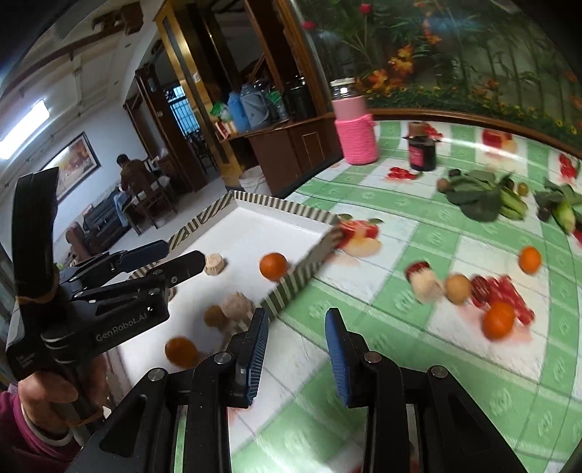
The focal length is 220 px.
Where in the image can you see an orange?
(499,321)

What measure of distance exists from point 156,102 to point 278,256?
150.06 inches

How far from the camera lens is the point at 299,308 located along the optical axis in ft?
0.726

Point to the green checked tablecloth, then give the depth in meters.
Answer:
(381, 290), 0.206 meters

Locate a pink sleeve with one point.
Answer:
(35, 447)

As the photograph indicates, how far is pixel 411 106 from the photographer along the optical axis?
847 millimetres

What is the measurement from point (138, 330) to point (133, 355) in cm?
20.1

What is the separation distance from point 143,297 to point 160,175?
3905 mm

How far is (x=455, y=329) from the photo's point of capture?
0.149 metres

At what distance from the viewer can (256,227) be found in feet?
1.104

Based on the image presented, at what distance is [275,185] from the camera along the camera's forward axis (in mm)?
1722

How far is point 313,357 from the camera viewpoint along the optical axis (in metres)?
0.177

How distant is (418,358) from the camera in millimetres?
146

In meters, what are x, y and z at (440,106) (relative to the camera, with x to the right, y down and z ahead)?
(0.752, -0.776, 0.756)

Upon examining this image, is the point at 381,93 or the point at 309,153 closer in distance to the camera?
the point at 381,93

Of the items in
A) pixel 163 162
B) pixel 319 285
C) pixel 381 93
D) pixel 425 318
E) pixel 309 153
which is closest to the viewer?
pixel 425 318

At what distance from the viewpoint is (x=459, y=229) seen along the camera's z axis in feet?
0.729

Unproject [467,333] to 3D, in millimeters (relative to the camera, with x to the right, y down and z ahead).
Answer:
(149, 64, 141)

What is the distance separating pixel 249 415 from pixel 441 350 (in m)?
0.166

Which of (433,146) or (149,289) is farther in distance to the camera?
(433,146)
